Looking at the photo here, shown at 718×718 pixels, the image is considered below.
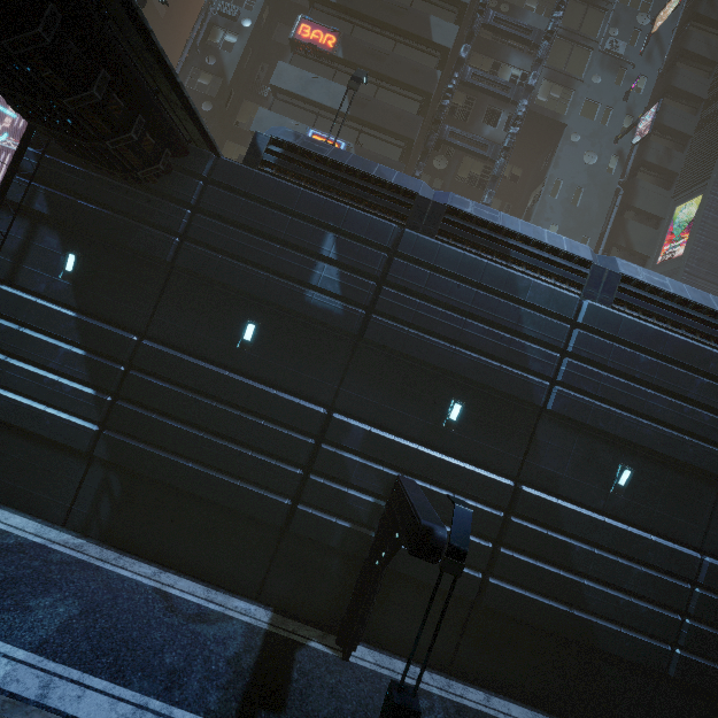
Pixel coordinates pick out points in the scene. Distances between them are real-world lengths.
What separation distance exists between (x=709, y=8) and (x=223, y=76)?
116 ft

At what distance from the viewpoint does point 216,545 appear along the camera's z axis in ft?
35.3

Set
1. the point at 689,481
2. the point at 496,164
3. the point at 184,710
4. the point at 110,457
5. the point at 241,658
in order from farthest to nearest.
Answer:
the point at 496,164 → the point at 689,481 → the point at 110,457 → the point at 241,658 → the point at 184,710

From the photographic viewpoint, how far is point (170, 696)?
721cm

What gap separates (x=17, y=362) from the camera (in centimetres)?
1068

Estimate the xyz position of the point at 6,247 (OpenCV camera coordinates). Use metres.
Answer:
(-10.55, -3.34, 10.98)

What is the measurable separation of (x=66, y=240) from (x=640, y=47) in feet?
118

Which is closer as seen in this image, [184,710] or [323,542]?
[184,710]

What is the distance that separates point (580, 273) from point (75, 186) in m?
15.8

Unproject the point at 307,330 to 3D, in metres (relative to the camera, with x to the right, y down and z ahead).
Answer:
(-1.57, -0.87, 11.14)

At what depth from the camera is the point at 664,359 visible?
11290 millimetres

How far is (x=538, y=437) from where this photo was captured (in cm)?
1119

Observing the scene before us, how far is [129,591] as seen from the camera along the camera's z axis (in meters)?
9.36

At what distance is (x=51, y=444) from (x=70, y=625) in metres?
5.18

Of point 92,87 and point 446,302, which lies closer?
point 92,87

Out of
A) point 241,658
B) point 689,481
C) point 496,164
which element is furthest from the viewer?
point 496,164

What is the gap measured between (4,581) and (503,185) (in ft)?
112

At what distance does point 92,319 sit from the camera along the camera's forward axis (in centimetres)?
1082

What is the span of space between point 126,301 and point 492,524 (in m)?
12.7

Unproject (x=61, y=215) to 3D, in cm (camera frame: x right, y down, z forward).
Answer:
(-881, -425, 1086)

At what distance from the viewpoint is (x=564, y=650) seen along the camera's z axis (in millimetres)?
10924

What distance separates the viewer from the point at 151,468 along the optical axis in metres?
10.6

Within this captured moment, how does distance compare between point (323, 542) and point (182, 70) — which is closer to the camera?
point (323, 542)
